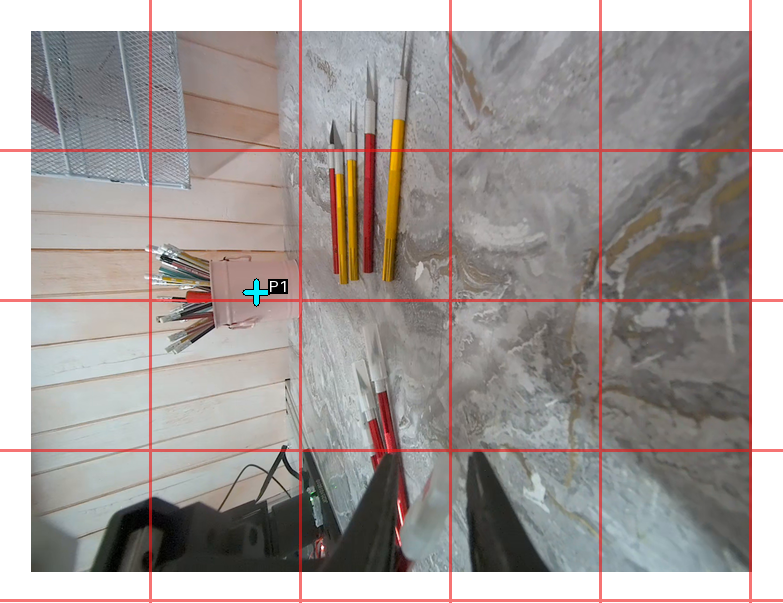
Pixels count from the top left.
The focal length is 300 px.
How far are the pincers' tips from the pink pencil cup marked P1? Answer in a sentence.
From the fingertips, the distance to the pink pencil cup marked P1 comes to 0.44 metres.
